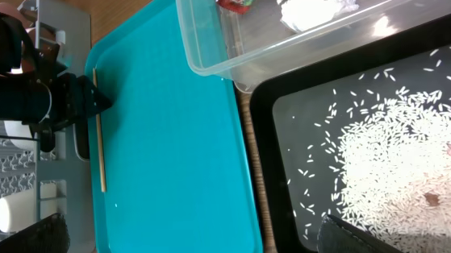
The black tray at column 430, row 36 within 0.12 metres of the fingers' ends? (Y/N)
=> N
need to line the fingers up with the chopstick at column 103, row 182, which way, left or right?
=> Left
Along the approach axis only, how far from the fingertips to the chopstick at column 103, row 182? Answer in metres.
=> About 0.313 metres
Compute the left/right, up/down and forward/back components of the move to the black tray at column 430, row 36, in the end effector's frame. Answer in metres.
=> Right by 0.185 metres, up by 0.055 metres, forward by 0.146 metres
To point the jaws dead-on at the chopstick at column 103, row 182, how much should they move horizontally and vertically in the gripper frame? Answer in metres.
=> Left by 0.159 metres, down by 0.202 metres
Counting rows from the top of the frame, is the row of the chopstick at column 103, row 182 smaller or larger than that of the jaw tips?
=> Smaller
